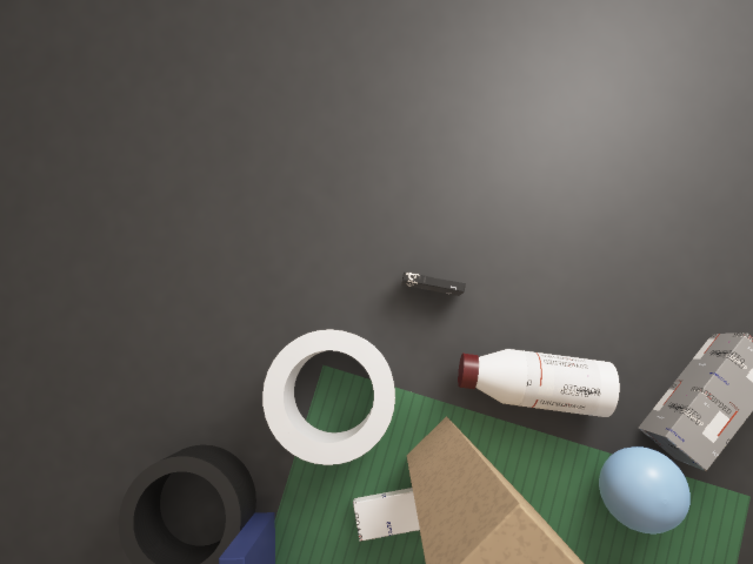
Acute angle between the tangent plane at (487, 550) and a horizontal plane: 1 deg
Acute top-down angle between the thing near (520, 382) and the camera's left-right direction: 7 deg
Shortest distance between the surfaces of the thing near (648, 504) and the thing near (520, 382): 0.029m
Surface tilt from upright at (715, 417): 90 deg
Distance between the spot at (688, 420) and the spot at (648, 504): 0.079m
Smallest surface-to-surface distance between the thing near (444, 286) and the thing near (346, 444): 0.062m
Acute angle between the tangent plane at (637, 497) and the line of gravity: 56 deg
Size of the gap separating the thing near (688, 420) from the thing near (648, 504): 0.010m
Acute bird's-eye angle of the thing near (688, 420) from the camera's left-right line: 49 deg
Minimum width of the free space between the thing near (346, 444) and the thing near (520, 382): 0.057m
